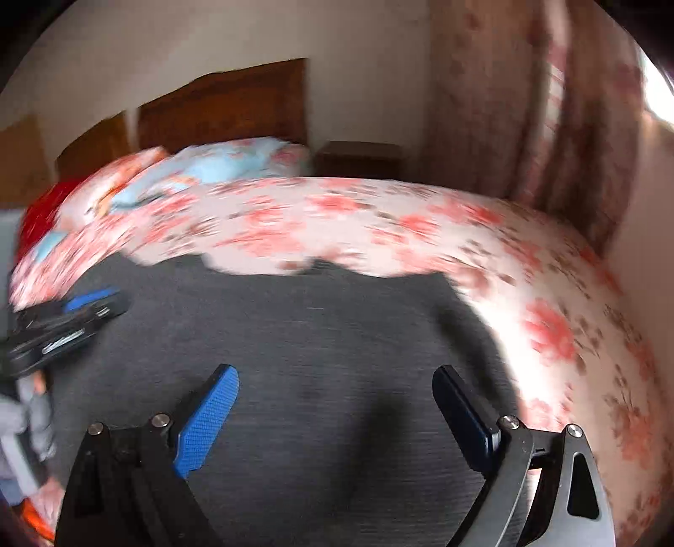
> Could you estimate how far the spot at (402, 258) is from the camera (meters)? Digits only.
0.265
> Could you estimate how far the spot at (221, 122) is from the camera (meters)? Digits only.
1.371
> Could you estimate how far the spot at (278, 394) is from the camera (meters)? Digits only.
0.154
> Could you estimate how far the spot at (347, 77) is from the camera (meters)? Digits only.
1.184
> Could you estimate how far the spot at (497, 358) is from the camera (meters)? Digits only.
0.153
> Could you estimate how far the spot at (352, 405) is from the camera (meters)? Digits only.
0.147
